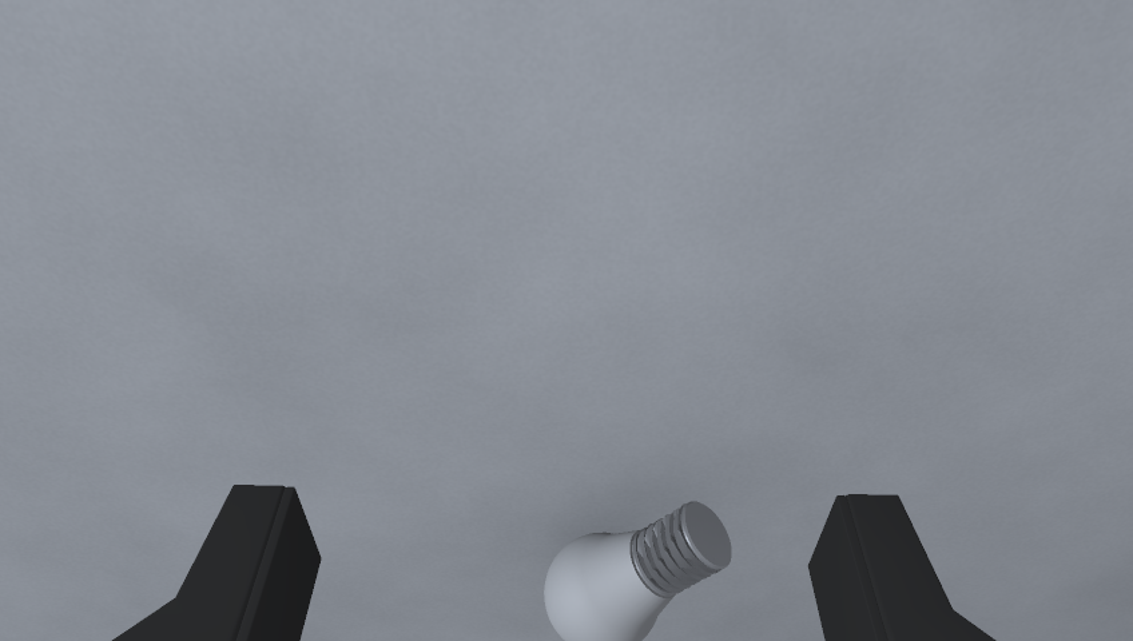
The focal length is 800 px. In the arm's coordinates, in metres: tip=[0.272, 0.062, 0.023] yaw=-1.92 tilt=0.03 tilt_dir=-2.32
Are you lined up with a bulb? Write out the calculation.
Bulb: at (632, 574)
Where the gripper would land: (562, 393)
Offset right in the picture ≈ 0.013 m
Offset up in the picture ≈ -0.033 m
Picture right, in the arm's axes = (cos(yaw), sin(yaw)) = (cos(-1.92), sin(-1.92)) = (-0.342, -0.940)
Picture up, in the arm's axes = (-sin(yaw), cos(yaw)) = (0.940, -0.342)
Move = offset right × picture right + offset up × picture up = 0.013 × (-0.342, -0.940) + (-0.033) × (0.940, -0.342) = (-0.035, -0.001) m
New position = tip + move = (0.272, 0.062) + (-0.035, -0.001) = (0.237, 0.061) m
Length of the move = √((-0.035)² + (-0.001)²) = 0.035 m
Lined up (within 0.02 m)? 0.035 ≥ 0.02, so no
